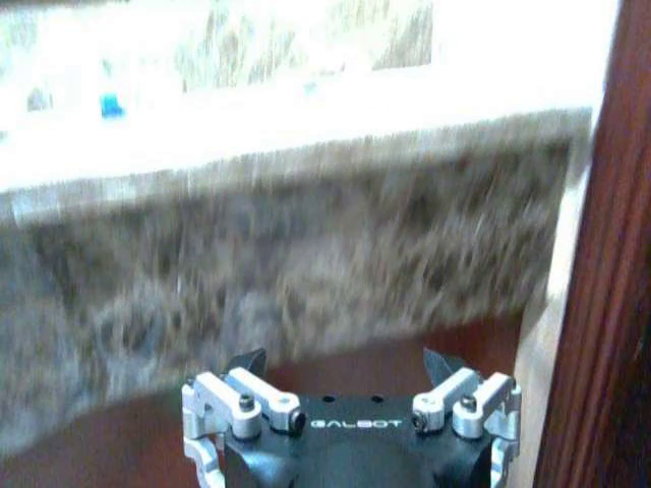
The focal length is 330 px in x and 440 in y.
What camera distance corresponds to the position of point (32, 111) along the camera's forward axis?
57.3cm
